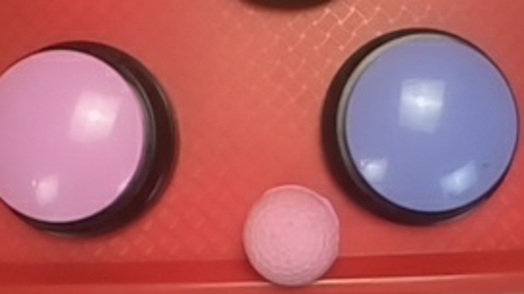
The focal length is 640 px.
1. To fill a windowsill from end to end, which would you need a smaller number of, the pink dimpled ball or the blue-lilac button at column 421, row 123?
The blue-lilac button
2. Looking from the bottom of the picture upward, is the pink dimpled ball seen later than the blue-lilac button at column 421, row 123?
No
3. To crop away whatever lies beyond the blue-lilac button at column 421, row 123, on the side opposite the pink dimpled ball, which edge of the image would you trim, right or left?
Right
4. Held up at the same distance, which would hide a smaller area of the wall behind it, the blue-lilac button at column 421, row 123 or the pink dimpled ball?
The pink dimpled ball
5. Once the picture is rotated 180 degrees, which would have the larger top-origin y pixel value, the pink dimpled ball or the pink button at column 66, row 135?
The pink button
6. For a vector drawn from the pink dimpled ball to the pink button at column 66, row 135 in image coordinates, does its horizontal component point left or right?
Left
